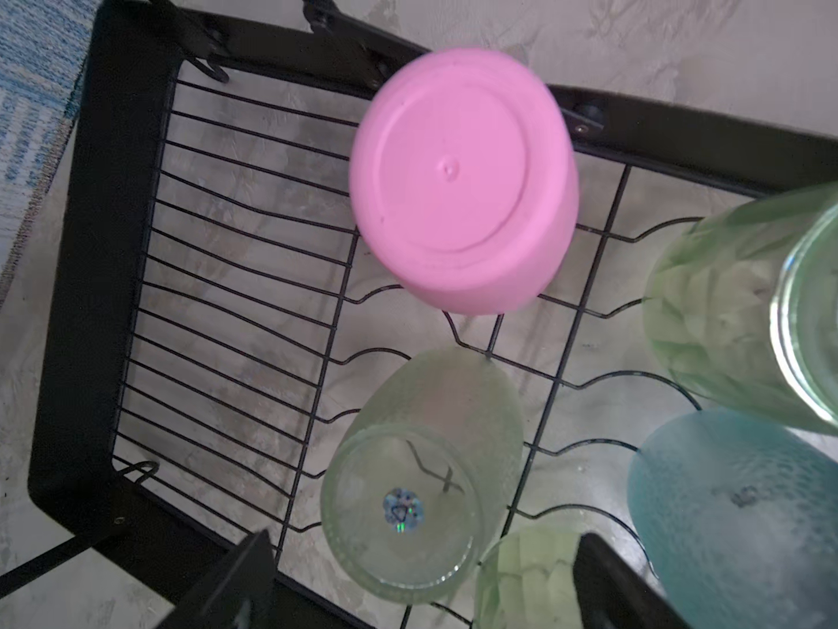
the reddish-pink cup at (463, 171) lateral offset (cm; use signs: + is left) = -1.3
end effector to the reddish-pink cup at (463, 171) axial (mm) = 46
